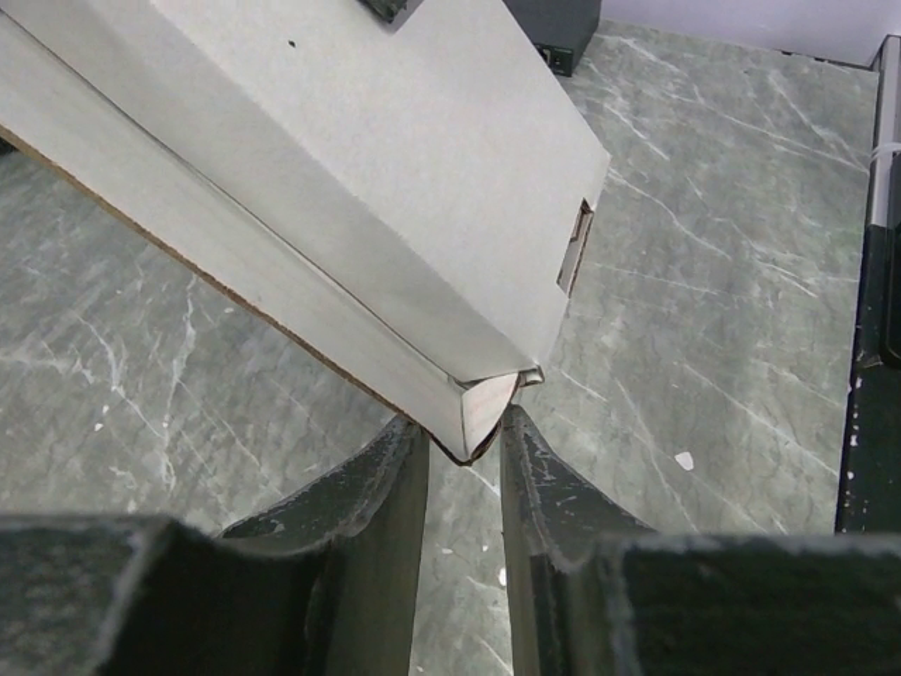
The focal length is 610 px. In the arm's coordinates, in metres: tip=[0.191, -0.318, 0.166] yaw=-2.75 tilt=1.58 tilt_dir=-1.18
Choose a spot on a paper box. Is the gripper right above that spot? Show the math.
Paper box: at (358, 161)
Where the gripper would land: (466, 413)
Gap right in the image ≈ -0.018 m
Gap up in the image ≈ 0.015 m
Image right, in the arm's axes = (cos(yaw), sin(yaw)) = (cos(-2.75), sin(-2.75)) = (-0.924, -0.382)
Image up, in the arm's axes = (-sin(yaw), cos(yaw)) = (0.382, -0.924)
Move = gap right × image right + gap up × image up = -0.018 × (-0.924, -0.382) + 0.015 × (0.382, -0.924) = (0.022, -0.007) m
Goal = tip + move = (0.191, -0.318) + (0.022, -0.007) = (0.213, -0.325) m
Length of the move = √(0.022² + (-0.007)²) = 0.023 m
Lined up (within 0.02 m)? 0.023 ≥ 0.02, so no
